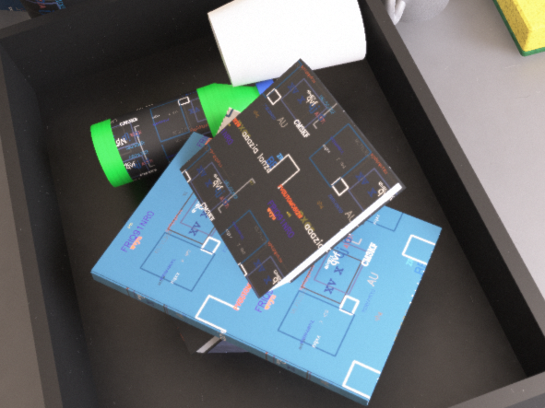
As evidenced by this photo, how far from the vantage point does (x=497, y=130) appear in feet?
1.827

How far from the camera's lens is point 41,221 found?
511 millimetres

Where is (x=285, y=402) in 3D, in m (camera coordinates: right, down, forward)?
(0.009, 0.134, 0.480)

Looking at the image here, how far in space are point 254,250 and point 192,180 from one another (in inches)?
2.92

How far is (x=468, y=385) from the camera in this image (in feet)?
1.539

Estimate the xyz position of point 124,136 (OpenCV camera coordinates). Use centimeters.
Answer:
(-10.8, -4.9, 51.9)

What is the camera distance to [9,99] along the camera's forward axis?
540 mm

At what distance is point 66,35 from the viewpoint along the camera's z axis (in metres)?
0.584

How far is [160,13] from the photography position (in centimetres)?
59.5

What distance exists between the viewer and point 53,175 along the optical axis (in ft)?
1.925

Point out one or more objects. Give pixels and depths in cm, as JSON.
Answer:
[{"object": "cup", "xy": [290, 24], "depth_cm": 49.4}, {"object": "book", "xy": [290, 320], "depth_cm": 42.9}]

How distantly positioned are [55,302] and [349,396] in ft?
0.679

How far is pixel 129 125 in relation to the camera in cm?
52.2
